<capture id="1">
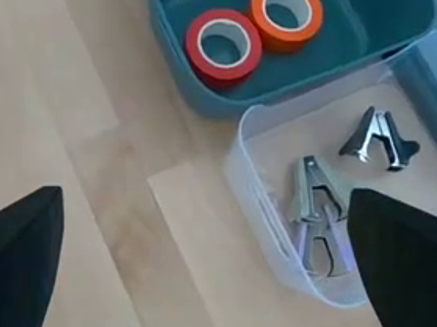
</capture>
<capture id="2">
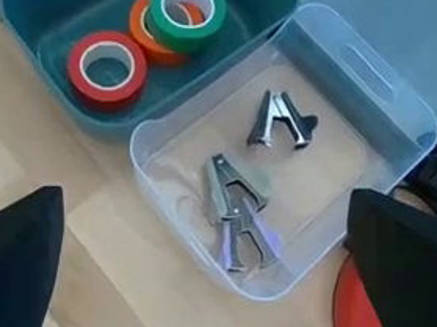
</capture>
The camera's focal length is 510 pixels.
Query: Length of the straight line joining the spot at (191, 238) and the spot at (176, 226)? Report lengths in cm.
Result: About 2.0cm.
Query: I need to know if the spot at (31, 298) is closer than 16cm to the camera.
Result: Yes.
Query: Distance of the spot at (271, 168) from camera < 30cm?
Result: No.
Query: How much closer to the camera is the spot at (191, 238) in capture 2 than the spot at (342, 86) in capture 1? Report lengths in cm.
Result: 6.5cm.
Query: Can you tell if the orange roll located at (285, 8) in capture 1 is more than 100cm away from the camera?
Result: No.
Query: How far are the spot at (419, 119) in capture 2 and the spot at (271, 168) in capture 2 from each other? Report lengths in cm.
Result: About 11.6cm.
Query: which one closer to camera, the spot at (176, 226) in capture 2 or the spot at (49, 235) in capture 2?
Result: The spot at (49, 235) in capture 2.
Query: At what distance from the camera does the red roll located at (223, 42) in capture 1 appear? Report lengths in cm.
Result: About 42.5cm.
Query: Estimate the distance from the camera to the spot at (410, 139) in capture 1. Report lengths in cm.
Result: About 44.6cm.
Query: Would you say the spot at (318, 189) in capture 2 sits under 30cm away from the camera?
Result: No.
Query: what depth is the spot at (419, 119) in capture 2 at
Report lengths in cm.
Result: About 39.5cm.
